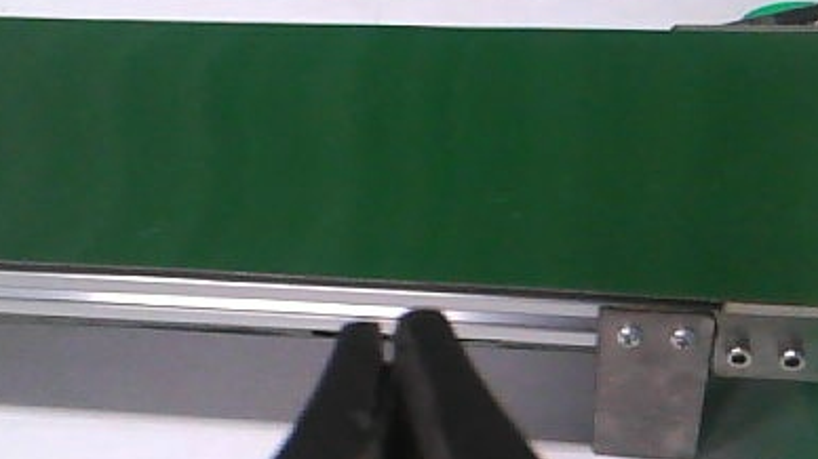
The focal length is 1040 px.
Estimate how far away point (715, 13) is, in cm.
57.1
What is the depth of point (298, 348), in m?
0.40
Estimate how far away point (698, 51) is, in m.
0.42
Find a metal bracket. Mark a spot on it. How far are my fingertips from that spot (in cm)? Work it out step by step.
Where the fingertips would meet: at (410, 396), depth ≈ 11.7 cm
Metal bracket: at (654, 352), depth ≈ 32.0 cm
Forward = object depth − fingertip depth = 32.0 − 11.7 = 20.3 cm
Right of the fingertips ≈ 8.0 cm
Down from the fingertips ≈ 4.2 cm
Total distance = √(forward² + right² + down²) = √(20.3² + 8.0² + 4.2²) = 22.2 cm
